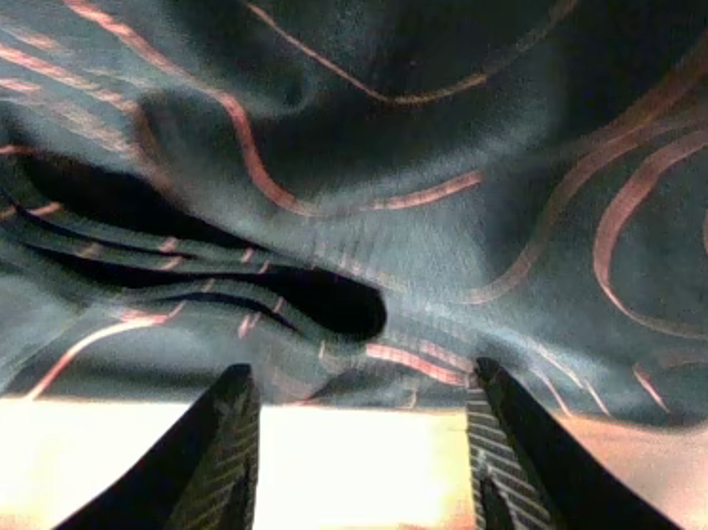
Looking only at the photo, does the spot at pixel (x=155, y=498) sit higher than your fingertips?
no
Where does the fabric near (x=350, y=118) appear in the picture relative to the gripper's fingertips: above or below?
above
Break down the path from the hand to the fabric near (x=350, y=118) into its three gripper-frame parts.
left: 0.2 cm; up: 3.3 cm; forward: 4.1 cm
